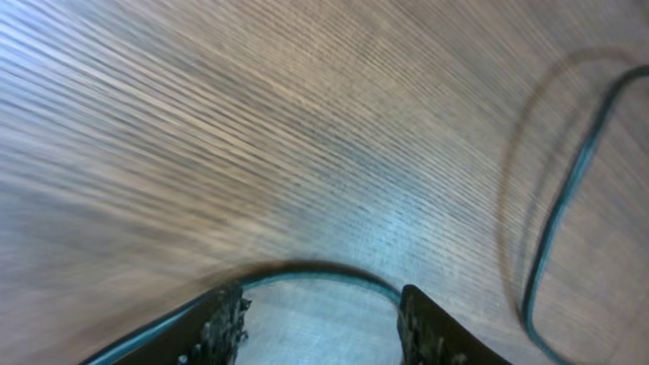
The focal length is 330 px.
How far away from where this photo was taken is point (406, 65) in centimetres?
13.5

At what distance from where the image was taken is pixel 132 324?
0.115 meters

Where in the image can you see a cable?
(315, 271)

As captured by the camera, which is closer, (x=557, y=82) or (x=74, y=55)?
(x=74, y=55)

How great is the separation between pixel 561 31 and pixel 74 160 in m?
0.217

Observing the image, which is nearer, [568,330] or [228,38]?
[228,38]

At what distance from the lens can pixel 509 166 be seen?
170 millimetres

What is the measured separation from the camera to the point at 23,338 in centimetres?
10.4

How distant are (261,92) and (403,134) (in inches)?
2.46

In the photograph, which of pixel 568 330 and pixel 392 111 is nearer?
pixel 392 111

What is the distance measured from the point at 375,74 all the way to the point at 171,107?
0.250ft

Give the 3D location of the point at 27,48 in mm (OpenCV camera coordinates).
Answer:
(-82, -37, 90)

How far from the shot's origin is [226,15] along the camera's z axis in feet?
0.348

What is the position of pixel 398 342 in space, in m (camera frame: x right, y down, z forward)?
(0.037, 0.081, 0.166)

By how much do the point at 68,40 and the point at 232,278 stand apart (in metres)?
0.092

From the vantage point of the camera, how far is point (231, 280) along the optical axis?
12.6cm

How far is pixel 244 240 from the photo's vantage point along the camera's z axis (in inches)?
4.89

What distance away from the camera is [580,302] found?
225 millimetres
